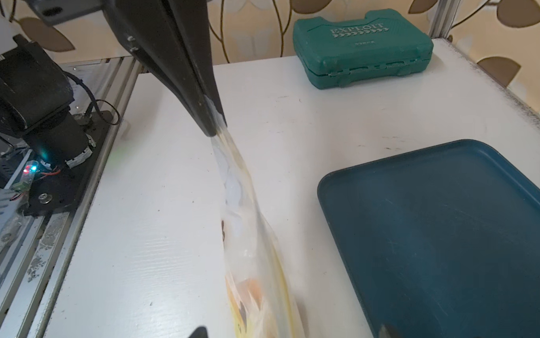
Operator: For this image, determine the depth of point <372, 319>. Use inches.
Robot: 9.3
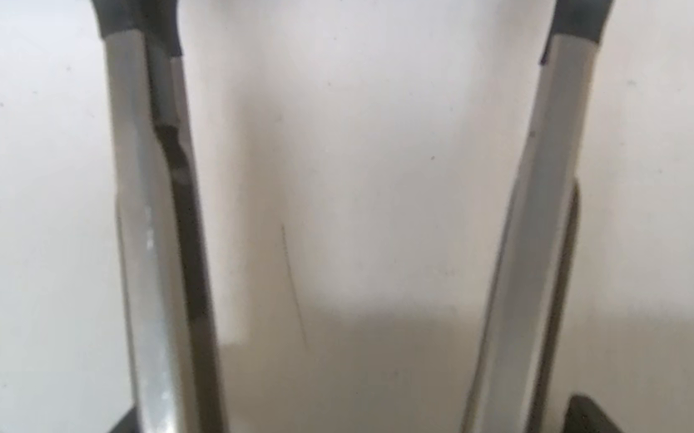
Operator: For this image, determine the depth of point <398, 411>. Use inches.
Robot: 4.4
